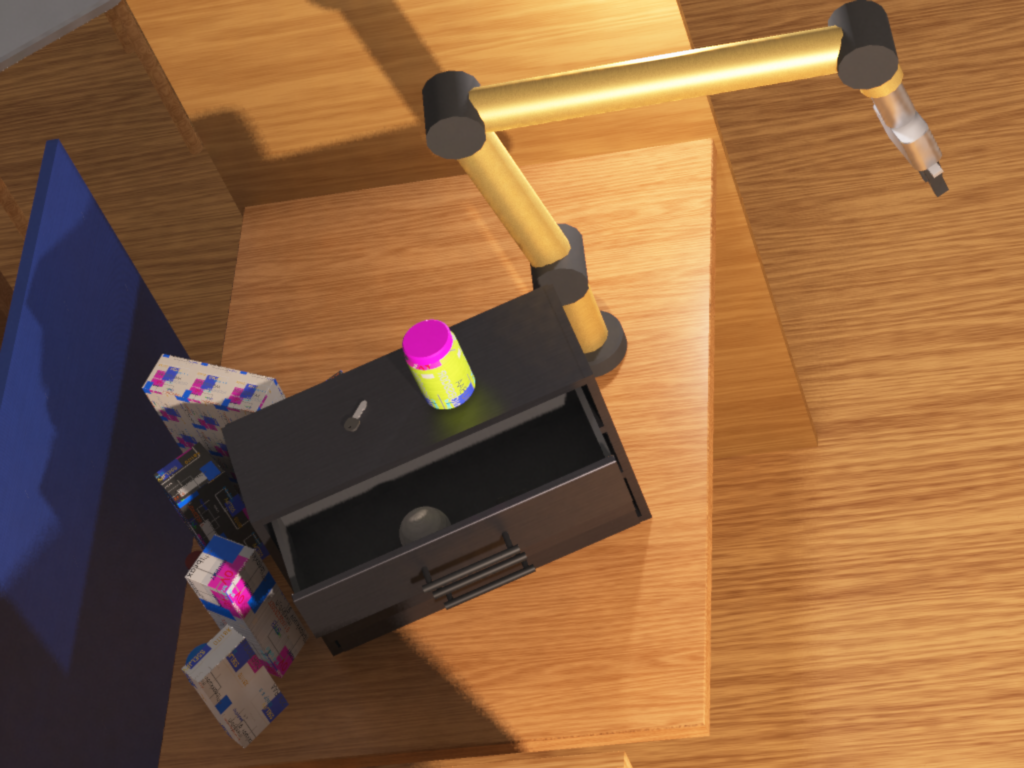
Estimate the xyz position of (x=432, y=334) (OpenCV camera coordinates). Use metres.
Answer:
(-0.099, -0.061, 3.308)

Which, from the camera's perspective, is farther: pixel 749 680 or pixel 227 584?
pixel 749 680

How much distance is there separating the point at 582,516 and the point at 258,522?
16.01 inches

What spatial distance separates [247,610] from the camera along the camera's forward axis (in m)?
3.479

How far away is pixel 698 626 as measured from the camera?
3457 millimetres

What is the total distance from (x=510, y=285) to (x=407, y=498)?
1.877 ft

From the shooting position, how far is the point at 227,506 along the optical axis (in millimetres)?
3620

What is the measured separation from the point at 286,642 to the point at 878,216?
5.656ft

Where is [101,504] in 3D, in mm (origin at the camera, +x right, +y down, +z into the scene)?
(-626, 184, 4073)

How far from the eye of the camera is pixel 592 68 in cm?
338.1

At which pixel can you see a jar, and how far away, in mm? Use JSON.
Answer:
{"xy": [438, 364], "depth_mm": 3300}

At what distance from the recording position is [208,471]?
358.2 centimetres

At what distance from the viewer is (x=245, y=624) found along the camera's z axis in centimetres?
348.8

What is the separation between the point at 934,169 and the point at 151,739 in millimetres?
1542

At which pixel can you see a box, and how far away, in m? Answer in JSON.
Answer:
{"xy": [248, 602], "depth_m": 3.476}

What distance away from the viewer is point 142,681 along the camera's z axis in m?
4.142

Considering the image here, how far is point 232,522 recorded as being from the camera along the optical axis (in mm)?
3643

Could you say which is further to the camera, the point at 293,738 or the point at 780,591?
the point at 780,591

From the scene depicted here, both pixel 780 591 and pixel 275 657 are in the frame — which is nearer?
pixel 275 657
